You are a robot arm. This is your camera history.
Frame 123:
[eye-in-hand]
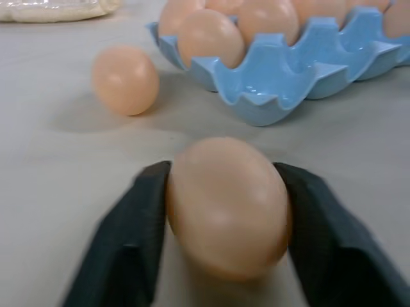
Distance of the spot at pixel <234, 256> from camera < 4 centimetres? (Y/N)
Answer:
N
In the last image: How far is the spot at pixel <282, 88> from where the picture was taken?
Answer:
14.4 centimetres, roughly.
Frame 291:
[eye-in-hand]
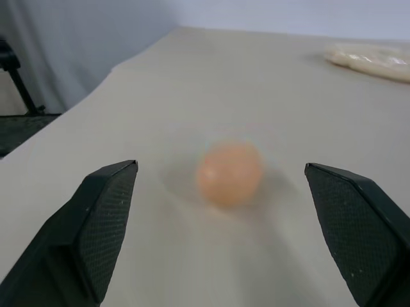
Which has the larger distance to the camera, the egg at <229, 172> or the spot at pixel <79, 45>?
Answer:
The spot at pixel <79, 45> lies farther out.
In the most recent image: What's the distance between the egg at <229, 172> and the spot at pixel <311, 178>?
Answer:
Looks like 6.4 centimetres.
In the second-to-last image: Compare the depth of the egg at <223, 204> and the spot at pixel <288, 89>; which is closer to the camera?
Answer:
the egg at <223, 204>
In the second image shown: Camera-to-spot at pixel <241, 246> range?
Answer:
13.8 centimetres, roughly.
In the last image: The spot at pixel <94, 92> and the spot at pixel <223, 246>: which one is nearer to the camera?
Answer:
The spot at pixel <223, 246>, I think.
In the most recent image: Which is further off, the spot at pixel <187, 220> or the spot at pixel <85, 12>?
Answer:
I'd go with the spot at pixel <85, 12>.
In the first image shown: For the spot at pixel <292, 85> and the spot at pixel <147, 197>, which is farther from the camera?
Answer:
The spot at pixel <292, 85>, by depth.
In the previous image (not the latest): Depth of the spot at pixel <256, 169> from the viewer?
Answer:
The depth is 8.1 centimetres.
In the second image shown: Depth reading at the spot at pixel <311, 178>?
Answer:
I'd estimate 9.9 centimetres.
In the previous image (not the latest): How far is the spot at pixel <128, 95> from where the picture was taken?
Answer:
Estimated at 14.1 centimetres.
